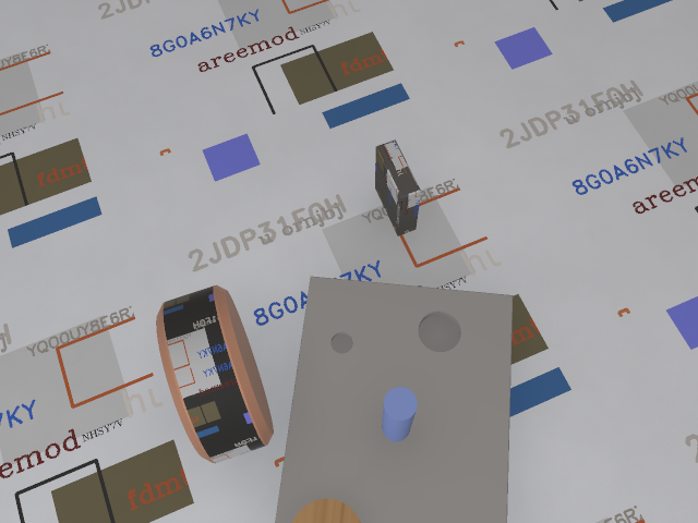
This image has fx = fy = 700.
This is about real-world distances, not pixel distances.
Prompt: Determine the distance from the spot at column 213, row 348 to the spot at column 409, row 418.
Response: 9.4 cm

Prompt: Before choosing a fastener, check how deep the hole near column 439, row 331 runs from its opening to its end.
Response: 0.7 cm

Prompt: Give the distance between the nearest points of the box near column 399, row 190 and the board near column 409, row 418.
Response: 3.8 cm

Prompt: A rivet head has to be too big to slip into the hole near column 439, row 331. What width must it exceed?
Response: 2.4 cm

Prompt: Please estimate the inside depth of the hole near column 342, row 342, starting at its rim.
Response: 0.3 cm

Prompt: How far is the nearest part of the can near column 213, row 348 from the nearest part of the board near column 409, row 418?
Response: 0.8 cm

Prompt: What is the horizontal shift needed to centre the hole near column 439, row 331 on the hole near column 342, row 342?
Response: 5.4 cm

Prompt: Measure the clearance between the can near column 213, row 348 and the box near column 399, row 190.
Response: 10.5 cm

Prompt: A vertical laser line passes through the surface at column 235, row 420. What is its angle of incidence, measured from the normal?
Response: 50°

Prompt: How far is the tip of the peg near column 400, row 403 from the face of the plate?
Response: 6.2 cm

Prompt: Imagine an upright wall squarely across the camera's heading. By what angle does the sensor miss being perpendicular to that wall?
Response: 23°

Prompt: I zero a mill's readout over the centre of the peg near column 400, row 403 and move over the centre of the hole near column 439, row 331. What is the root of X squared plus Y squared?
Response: 5.8 cm

